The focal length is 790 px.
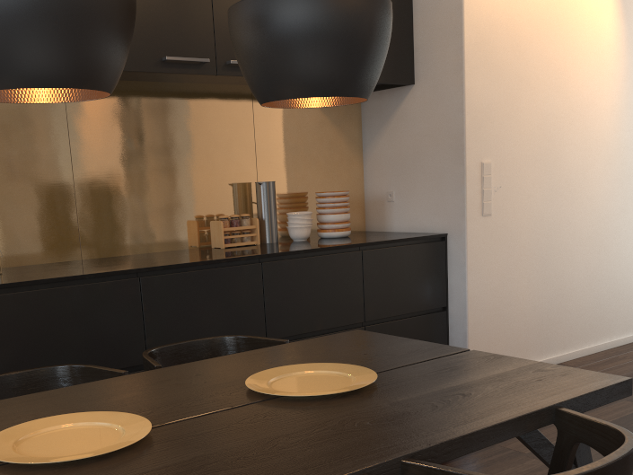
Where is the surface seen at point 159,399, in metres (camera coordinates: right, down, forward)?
(-0.41, 0.42, 2.03)

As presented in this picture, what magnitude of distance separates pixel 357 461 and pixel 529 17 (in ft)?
12.4

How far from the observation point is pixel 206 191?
439 centimetres

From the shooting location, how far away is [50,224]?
153 inches

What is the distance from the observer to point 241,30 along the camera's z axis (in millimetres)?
1957

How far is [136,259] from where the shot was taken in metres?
3.81

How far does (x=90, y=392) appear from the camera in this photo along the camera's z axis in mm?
2133

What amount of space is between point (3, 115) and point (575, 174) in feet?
10.9

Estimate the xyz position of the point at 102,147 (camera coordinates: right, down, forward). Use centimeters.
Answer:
(-106, -44, 403)

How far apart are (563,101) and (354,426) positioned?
370 cm

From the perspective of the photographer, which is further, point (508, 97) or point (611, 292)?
point (611, 292)

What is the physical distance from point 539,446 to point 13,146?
2.86 m

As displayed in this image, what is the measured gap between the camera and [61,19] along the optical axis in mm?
1493

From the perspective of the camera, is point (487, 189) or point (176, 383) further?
point (487, 189)

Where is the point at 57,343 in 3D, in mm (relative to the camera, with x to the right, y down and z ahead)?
(-1049, 428, 3183)

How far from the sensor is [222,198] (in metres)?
4.46

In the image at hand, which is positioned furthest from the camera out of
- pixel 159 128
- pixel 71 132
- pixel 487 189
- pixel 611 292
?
pixel 611 292

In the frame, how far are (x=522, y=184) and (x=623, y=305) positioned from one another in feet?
4.57

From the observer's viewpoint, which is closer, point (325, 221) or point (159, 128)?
point (159, 128)

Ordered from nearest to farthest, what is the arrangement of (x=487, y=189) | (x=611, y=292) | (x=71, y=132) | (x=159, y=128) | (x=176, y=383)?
(x=176, y=383) < (x=71, y=132) < (x=159, y=128) < (x=487, y=189) < (x=611, y=292)

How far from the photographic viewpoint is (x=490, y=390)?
1961mm

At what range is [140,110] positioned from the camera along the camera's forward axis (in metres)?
4.16

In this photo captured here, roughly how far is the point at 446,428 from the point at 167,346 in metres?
1.38
